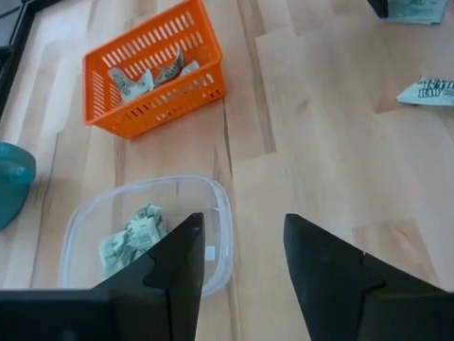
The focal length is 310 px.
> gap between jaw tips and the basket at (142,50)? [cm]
The basket at (142,50) is 31.7 centimetres away.
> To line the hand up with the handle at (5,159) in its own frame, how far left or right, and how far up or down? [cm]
You'd move 23.2 centimetres left and 3.9 centimetres down.
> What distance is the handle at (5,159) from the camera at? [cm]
Roughly 31.6 centimetres.
